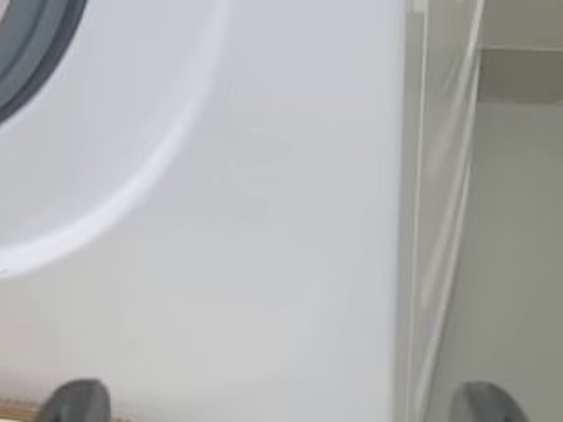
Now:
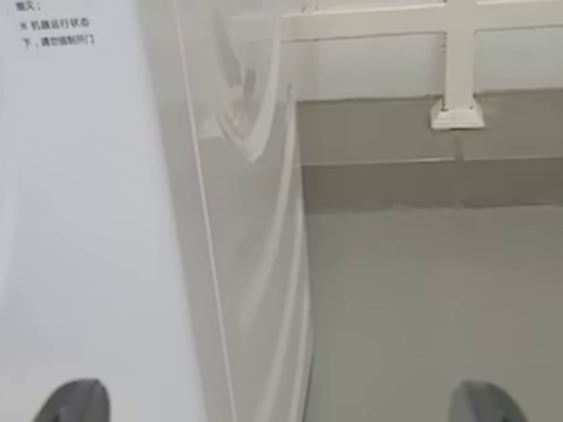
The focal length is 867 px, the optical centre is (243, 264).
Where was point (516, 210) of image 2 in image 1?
out of view
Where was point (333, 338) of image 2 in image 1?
[484, 228]
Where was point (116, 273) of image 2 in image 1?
[332, 85]
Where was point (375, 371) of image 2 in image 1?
[528, 265]
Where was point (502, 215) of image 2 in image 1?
out of view
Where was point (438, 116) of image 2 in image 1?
out of view
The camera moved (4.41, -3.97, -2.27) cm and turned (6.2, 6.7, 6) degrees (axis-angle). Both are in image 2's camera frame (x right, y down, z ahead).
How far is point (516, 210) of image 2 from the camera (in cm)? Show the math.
In image 1: out of view, so can't triangulate
Depth ≈ 111.0 cm
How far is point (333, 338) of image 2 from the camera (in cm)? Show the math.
In image 1: (484, 228)
Lens distortion: small
Corrected for the turn = (484, 228) rotated by (-6.2, -6.7, -6) degrees = (378, 302)
Disparity in x = 378 - 333 = 45 px
Pixels from centre = 378 - 243 = 135 px
Depth = (focal length × move right - pixels from centre × move ahead) / disparity = (867 × 4.41 - 135 × (-2.27)) / 45 = (3823.47 - (-306.45)) / 45 = 4129.92 / 45 = 91.8 cm
